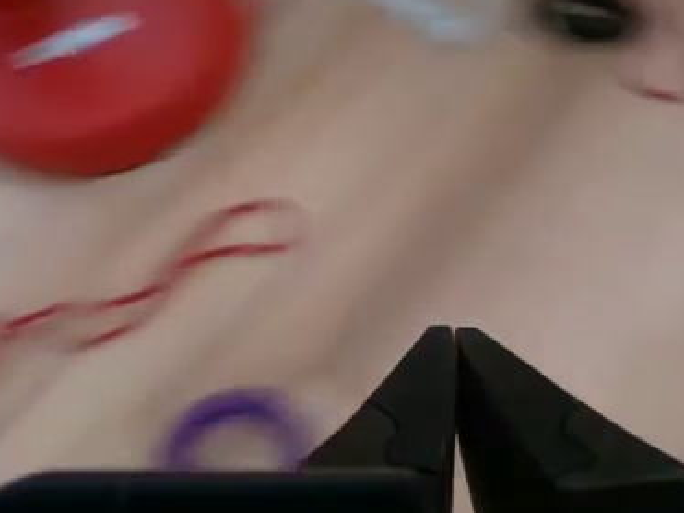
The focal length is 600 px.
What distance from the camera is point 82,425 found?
0.706 ft

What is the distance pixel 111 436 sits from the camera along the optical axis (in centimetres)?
21.4

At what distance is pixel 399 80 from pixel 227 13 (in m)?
0.08

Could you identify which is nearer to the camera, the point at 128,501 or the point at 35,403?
the point at 128,501

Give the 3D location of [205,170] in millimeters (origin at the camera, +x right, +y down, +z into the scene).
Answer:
(-56, -36, 256)

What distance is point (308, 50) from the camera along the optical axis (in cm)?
28.1

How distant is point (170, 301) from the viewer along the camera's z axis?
0.23 m

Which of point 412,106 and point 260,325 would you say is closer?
point 260,325

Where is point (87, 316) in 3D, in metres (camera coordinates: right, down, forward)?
(-0.094, 0.022, 0.231)

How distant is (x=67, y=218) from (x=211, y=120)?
7.0cm

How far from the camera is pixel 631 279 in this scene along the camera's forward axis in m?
0.23

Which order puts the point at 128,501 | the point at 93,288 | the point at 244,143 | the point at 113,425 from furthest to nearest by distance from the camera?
the point at 244,143
the point at 93,288
the point at 113,425
the point at 128,501

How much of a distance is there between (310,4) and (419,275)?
0.15m

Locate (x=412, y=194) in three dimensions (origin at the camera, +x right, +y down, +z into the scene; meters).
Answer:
(0.030, -0.026, 0.249)

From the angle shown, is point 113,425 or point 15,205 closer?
point 113,425

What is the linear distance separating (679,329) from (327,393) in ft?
0.46

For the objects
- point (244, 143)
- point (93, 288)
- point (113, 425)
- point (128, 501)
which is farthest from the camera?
point (244, 143)

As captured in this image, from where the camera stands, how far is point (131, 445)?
212 millimetres

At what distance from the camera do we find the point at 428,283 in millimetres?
233

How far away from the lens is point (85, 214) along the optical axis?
0.25 meters

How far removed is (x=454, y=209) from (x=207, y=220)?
101 mm

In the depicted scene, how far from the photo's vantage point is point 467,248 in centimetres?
23.8

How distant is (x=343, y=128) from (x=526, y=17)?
0.11 metres
